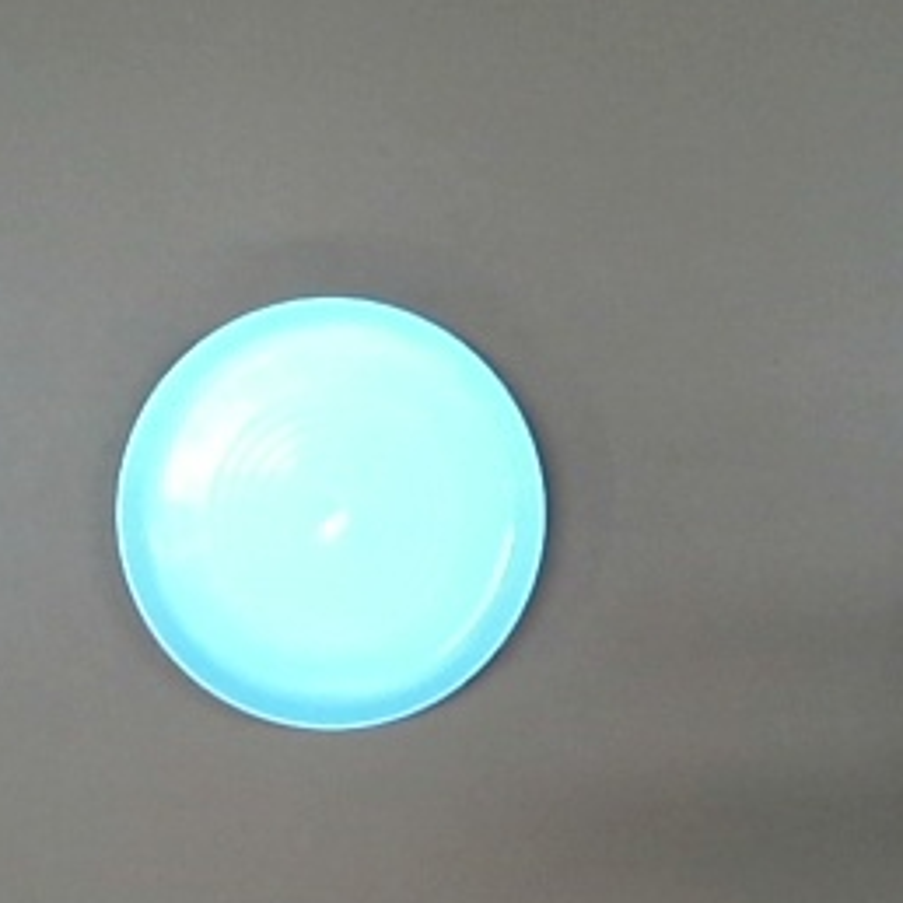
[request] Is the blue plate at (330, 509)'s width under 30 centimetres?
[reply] Yes
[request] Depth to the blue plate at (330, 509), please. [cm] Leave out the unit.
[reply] 59.8
